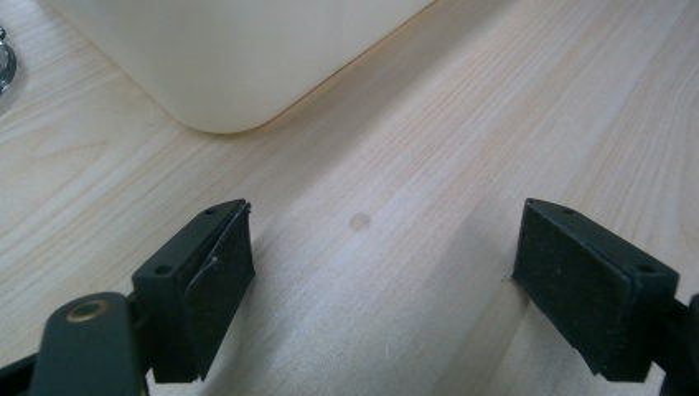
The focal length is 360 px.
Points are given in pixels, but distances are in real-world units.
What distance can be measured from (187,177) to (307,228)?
0.04 metres

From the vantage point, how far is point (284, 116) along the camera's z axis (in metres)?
0.13

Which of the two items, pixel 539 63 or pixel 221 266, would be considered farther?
pixel 539 63

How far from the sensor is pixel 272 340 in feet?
0.31

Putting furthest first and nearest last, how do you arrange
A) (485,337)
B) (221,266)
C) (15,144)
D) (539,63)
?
(539,63)
(15,144)
(485,337)
(221,266)

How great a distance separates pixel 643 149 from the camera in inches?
4.96

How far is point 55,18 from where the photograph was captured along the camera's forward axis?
6.06 inches

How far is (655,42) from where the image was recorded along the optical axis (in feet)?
0.51

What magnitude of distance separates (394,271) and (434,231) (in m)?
0.02

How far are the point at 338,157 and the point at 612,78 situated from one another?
0.12 meters

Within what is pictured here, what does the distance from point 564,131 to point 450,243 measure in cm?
6.5

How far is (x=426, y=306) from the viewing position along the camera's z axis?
98 mm

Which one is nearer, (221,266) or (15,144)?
(221,266)

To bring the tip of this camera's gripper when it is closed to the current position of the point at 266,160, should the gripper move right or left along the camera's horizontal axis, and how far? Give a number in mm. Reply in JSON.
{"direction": "left", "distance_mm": 38}

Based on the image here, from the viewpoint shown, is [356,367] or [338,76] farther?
[338,76]

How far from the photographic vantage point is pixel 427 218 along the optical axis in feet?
0.36

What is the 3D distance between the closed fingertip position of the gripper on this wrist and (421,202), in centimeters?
1.4

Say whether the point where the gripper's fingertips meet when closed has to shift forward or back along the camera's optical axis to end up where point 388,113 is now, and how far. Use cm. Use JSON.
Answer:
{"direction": "forward", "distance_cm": 1.8}

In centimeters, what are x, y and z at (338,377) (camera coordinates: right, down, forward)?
(-0.3, 4.5, 8.9)

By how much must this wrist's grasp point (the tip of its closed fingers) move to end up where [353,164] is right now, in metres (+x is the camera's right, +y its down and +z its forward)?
(-0.008, -0.019, 0.007)

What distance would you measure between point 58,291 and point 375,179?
0.317 feet

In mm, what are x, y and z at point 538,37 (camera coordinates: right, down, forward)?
(82, -70, 155)

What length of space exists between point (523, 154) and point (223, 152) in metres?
0.10

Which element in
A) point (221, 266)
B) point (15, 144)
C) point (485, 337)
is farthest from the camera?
point (15, 144)

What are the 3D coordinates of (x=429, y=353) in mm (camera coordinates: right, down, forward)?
(21, 40, 92)

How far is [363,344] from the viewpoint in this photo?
93 mm

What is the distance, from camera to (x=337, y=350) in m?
0.09
